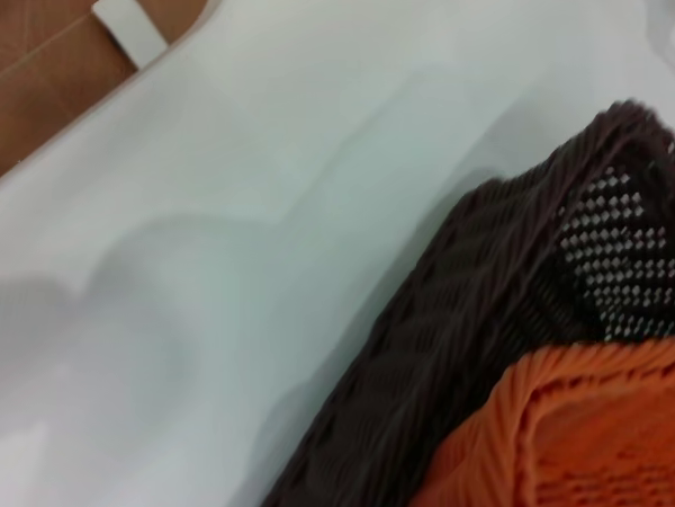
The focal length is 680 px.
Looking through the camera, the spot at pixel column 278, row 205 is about 0.293 m away.
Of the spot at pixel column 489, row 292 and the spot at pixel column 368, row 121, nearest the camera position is the spot at pixel column 489, row 292.
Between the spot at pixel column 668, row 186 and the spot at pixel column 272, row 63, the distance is 0.192 m.
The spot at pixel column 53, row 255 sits 0.238 m from the camera.
